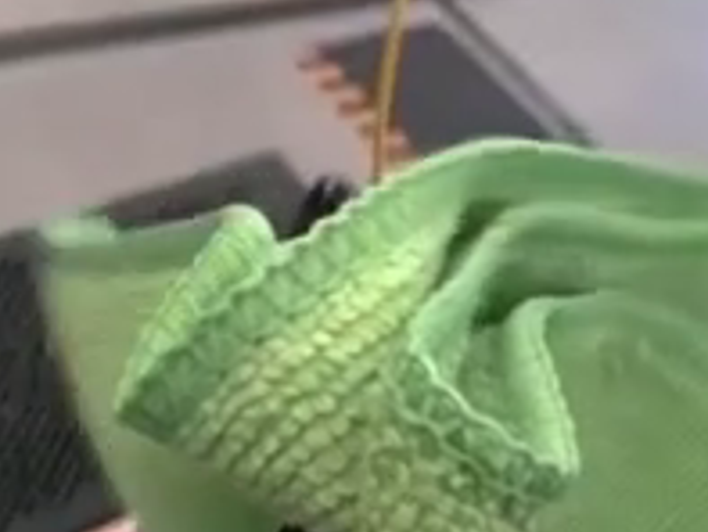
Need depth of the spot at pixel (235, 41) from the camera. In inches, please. 85.7 in.
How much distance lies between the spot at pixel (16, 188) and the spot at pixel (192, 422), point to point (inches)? 65.5 in.
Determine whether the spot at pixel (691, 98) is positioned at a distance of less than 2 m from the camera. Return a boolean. False
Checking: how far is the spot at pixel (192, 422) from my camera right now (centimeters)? 9.6 cm.
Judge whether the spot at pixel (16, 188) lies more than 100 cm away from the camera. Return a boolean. True
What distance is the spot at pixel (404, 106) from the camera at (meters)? 2.287 m.
